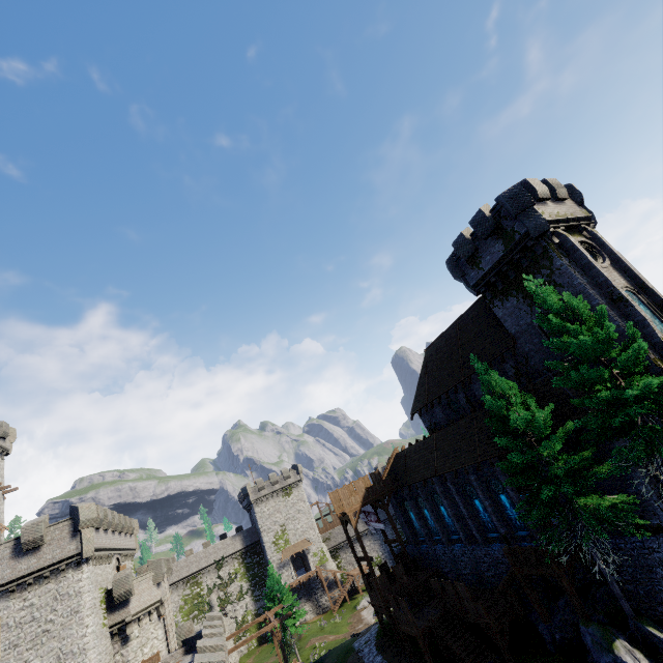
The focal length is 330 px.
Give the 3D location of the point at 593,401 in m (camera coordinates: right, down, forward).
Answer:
(10.85, 2.90, 13.75)

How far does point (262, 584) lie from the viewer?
56.9 metres

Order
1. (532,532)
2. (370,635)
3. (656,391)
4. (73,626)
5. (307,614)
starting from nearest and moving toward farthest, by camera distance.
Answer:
(656,391) < (532,532) < (73,626) < (370,635) < (307,614)

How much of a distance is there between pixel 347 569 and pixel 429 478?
43127 mm

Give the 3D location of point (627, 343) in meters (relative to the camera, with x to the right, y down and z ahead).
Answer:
(12.94, 0.52, 14.50)

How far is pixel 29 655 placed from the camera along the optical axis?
76.2ft

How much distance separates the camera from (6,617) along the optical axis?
78.1 ft

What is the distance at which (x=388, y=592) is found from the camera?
2980 centimetres

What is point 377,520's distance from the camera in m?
33.2

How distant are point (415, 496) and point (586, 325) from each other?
83.7 ft

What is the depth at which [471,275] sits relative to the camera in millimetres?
25547

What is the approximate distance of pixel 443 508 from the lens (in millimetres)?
30562

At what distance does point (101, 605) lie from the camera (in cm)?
2741

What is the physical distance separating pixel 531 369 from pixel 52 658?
130 ft

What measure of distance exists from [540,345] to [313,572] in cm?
5459

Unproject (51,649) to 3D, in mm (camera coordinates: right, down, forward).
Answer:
(-19984, 22643, 23641)

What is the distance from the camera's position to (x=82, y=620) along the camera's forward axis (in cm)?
2481

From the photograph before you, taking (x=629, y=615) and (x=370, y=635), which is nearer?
(x=629, y=615)

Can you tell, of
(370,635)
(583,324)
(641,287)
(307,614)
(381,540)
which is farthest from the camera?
(381,540)

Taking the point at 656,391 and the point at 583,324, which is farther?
the point at 583,324

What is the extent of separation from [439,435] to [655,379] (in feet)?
62.8

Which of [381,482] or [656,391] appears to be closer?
[656,391]

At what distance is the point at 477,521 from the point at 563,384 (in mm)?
17442
